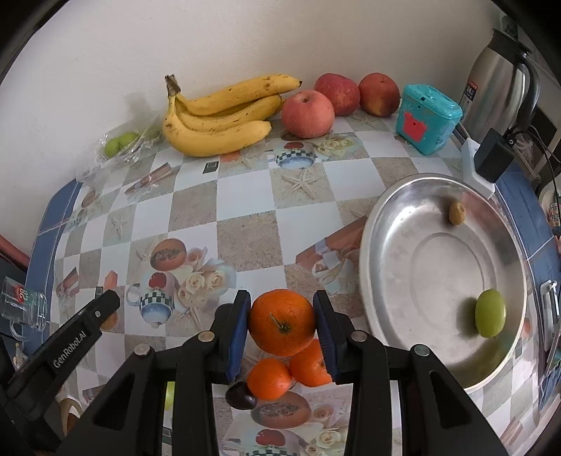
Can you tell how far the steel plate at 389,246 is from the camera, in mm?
Maybe 197 mm.
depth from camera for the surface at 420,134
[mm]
I'd estimate 228 mm.
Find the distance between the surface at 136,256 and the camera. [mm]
It's 231 mm away.
